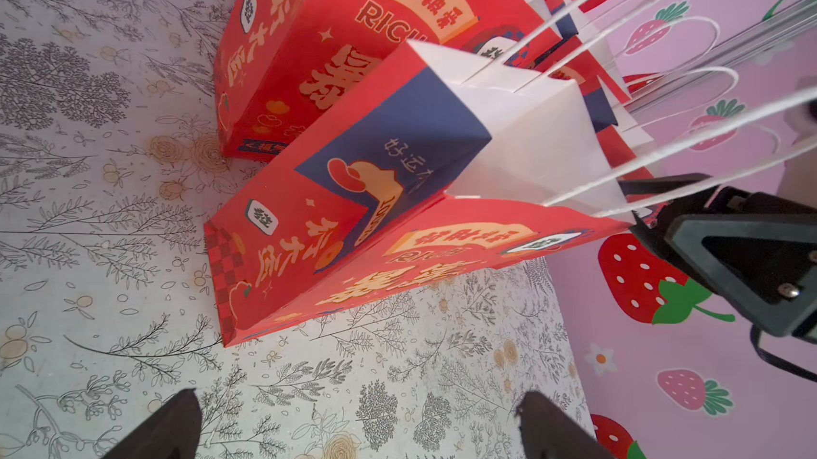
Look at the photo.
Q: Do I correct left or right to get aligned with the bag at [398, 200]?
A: right
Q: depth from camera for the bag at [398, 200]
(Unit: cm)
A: 15.4 cm
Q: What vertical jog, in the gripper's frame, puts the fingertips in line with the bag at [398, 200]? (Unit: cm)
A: 2.6 cm up
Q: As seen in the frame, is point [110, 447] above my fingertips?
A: no
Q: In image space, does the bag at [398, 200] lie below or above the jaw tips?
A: above
